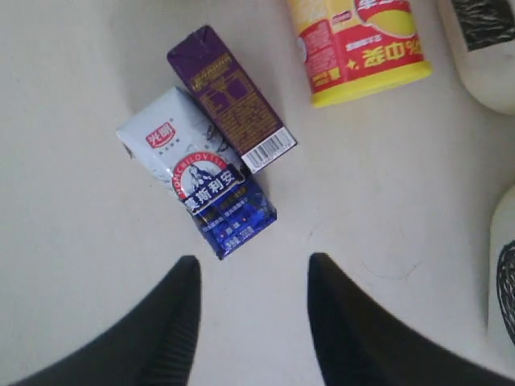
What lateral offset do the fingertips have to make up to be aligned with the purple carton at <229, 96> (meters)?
left 0.013m
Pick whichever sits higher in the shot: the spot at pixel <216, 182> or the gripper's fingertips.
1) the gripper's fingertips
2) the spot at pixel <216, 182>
2)
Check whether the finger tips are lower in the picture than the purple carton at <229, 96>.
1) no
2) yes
2)
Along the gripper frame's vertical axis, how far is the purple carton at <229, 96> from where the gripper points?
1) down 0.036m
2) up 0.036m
2)
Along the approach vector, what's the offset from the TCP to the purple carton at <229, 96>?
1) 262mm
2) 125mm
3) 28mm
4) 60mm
2)
